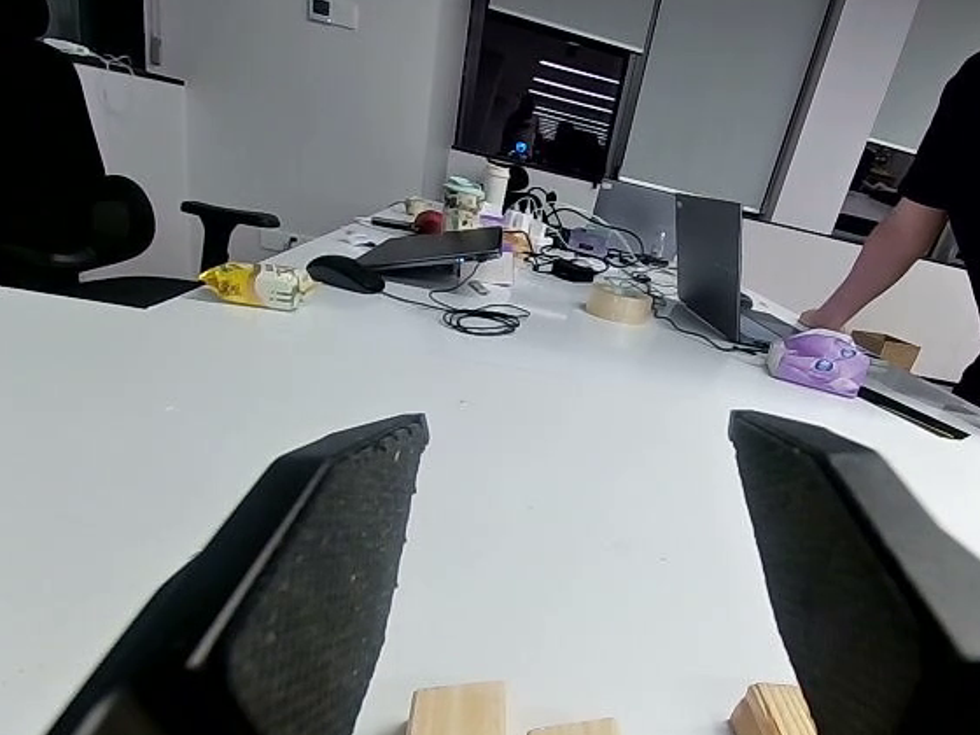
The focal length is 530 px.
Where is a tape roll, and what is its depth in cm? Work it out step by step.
Location: (616, 301)
Endpoints: (590, 296), (652, 309)
Size in pixels = sqrt((652 - 590)^2 + (309 - 296)^2) = 63 px
True size: about 10.8 cm
Distance = focal length * true size / size in pixels = 530 * 10.8 / 63 = 90.9 cm
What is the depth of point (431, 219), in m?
1.136
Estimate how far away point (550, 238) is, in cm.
148.8
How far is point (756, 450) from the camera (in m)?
0.090
